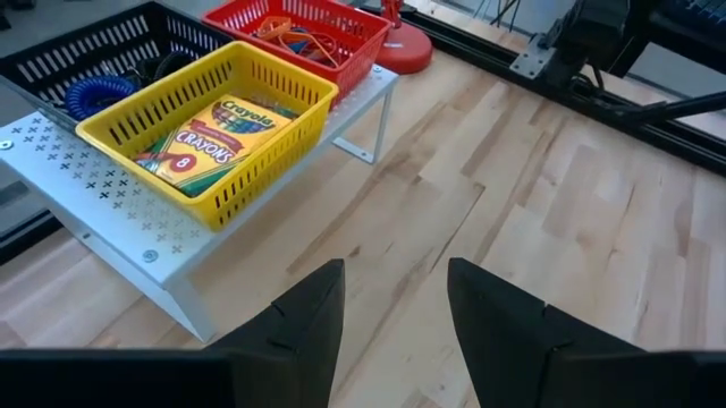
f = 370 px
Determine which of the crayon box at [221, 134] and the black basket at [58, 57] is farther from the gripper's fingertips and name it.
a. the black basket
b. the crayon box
a.
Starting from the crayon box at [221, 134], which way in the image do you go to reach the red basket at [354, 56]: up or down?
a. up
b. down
a.
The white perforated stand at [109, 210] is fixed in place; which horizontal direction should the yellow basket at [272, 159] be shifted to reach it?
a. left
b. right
a.
